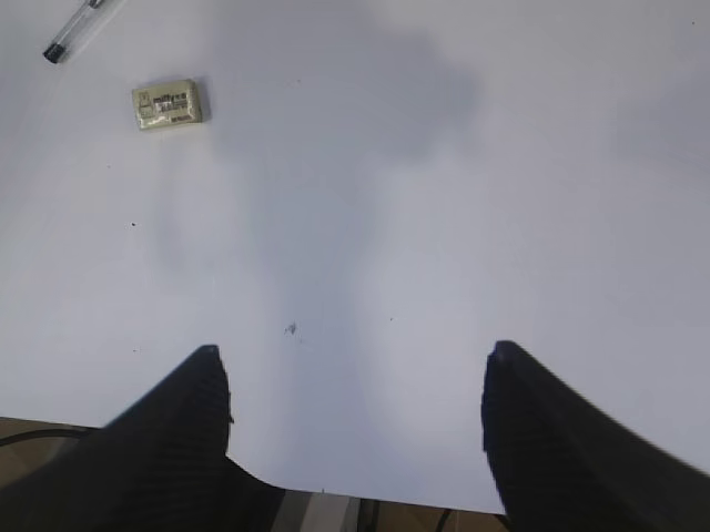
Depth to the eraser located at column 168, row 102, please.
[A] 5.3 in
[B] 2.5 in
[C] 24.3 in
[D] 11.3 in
D
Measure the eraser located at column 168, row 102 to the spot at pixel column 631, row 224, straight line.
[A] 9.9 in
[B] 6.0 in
A
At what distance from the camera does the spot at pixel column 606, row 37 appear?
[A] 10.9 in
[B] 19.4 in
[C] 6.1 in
A
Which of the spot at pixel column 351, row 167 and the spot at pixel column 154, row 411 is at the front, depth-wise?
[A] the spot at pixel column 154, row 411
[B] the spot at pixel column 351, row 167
A
